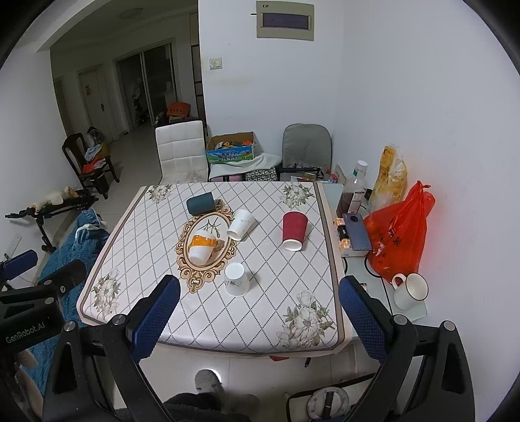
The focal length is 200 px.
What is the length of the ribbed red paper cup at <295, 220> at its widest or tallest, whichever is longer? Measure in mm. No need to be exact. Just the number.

128

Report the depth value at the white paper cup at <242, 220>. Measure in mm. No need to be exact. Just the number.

652

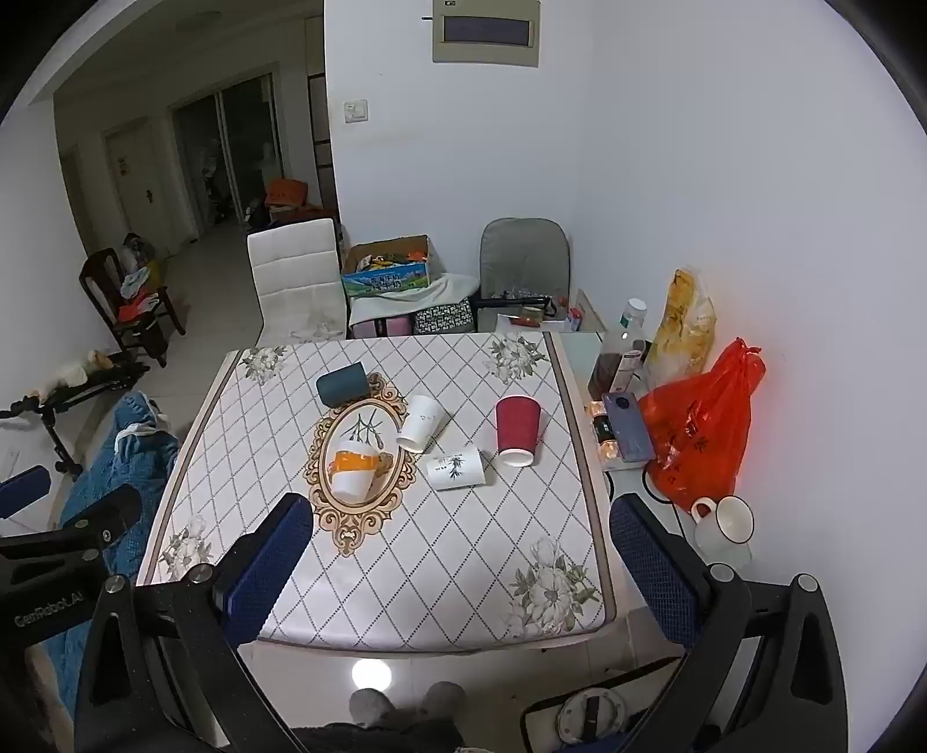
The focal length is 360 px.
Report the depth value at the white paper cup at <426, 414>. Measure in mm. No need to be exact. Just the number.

638

